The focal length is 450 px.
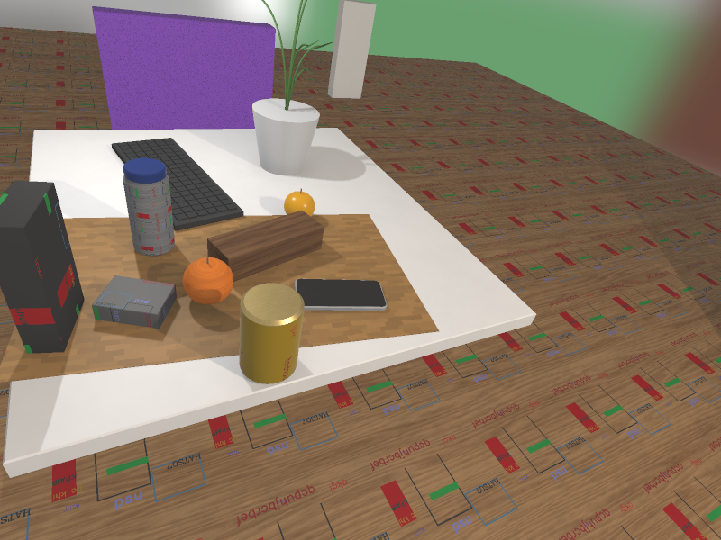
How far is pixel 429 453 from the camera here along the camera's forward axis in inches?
50.00

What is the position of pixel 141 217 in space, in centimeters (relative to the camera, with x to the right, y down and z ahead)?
(-32.6, -7.9, 67.0)

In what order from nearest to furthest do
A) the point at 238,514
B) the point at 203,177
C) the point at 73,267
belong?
the point at 73,267, the point at 203,177, the point at 238,514

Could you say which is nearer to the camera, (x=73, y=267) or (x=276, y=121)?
(x=73, y=267)

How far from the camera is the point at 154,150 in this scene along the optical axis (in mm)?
974

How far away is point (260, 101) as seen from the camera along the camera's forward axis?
1.00 m

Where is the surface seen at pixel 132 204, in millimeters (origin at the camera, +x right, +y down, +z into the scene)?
(-335, -96, 659)

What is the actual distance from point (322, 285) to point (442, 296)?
0.21m

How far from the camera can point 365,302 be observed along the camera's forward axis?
0.71 metres

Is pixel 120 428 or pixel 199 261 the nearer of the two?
pixel 120 428

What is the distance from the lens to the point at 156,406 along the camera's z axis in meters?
0.51

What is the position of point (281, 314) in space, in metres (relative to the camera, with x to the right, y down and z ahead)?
(-0.089, 0.051, 0.508)

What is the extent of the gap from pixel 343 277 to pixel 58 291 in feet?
1.32

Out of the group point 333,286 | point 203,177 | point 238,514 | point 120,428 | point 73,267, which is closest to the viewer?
point 120,428

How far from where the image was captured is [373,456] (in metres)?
1.23

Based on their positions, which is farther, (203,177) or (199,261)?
(203,177)

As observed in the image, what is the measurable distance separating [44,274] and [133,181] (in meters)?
0.20

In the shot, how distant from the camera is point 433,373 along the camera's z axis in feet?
4.95

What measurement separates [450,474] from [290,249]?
2.762 feet

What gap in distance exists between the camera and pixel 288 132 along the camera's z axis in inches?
37.25

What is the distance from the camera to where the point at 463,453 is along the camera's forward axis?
1.29 m

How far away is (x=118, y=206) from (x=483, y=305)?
67.6 cm

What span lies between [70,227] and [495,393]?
4.206ft
